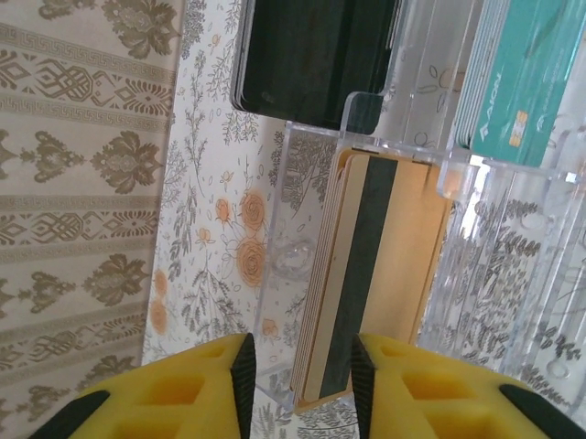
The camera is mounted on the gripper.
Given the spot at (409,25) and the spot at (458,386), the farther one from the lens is the spot at (409,25).
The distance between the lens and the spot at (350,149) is 10.7 centimeters.
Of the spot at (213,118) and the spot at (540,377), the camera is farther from the spot at (213,118).
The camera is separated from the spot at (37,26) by 29.2 centimeters.
